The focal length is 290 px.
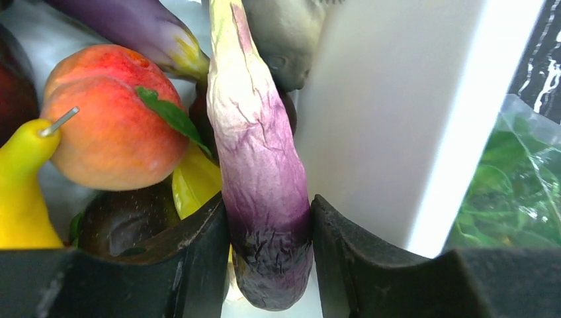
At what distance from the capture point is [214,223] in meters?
0.102

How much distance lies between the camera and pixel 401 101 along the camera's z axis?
10.4 cm

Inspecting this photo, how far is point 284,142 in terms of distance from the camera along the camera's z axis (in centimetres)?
10.8

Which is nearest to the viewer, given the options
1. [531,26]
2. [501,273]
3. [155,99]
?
[501,273]

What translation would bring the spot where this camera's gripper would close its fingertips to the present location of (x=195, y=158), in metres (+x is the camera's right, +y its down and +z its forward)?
(-0.047, -0.021, 0.028)

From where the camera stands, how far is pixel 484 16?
0.246 ft

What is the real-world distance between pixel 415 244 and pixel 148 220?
0.458ft

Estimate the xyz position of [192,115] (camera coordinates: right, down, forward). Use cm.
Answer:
(-4.7, -2.6, 16.3)

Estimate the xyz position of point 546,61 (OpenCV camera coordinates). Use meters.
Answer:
(0.279, -0.102, 0.290)

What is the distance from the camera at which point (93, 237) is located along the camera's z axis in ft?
0.528

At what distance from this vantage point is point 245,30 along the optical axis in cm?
10.2

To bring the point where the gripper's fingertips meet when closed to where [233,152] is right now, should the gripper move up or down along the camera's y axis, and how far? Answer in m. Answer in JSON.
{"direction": "up", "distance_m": 0.022}

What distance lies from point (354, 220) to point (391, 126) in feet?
0.168

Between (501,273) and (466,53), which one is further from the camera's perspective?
(466,53)

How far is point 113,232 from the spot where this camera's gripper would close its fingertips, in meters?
0.093

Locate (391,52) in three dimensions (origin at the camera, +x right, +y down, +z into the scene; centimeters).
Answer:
(4.4, -4.1, 10.7)

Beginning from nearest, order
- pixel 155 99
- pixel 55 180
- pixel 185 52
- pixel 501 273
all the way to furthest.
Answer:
pixel 501 273 → pixel 155 99 → pixel 185 52 → pixel 55 180

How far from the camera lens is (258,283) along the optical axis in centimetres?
12.4

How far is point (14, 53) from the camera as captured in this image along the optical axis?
0.121 m

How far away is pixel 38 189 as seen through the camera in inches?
4.87

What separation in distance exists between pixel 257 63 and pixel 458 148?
2.85 inches

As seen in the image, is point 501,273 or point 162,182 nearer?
point 501,273

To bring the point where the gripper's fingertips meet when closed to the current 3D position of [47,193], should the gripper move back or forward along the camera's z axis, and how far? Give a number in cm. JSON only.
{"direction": "forward", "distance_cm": 3.5}

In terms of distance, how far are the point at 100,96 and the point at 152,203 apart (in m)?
0.070

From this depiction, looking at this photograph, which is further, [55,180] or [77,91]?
[55,180]

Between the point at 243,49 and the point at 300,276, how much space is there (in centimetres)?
9.7

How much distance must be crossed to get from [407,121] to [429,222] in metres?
0.037
